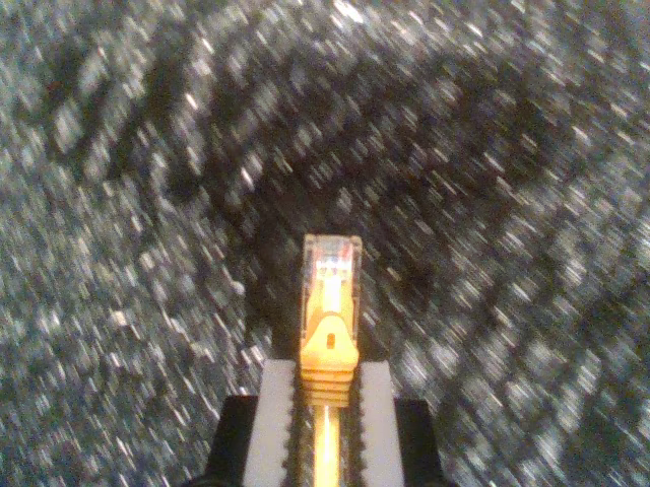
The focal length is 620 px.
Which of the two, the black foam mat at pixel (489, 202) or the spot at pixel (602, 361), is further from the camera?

The spot at pixel (602, 361) is further.

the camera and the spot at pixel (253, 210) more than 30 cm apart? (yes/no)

no

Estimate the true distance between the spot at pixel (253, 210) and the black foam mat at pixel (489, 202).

Just about 5.5 cm.

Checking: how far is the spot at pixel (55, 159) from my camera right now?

Roughly 13.3 cm from the viewpoint.

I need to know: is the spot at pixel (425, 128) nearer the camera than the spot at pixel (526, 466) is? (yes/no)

yes

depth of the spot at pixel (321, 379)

Around 12.7 cm.

